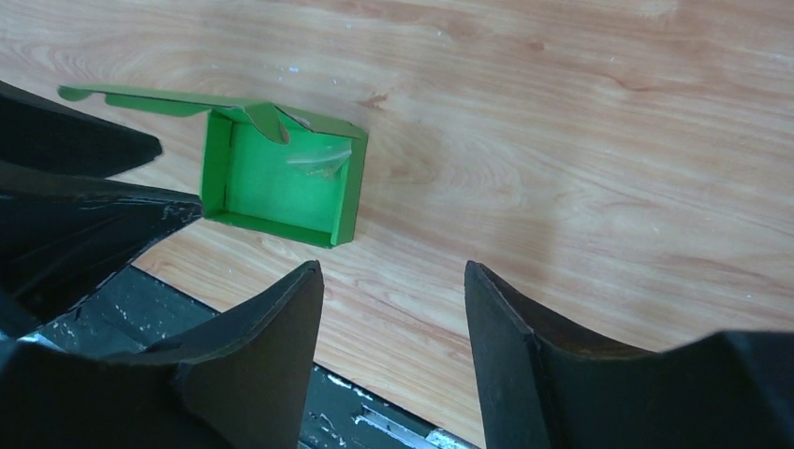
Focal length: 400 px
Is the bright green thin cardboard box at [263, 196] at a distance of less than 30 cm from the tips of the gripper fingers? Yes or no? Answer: Yes.
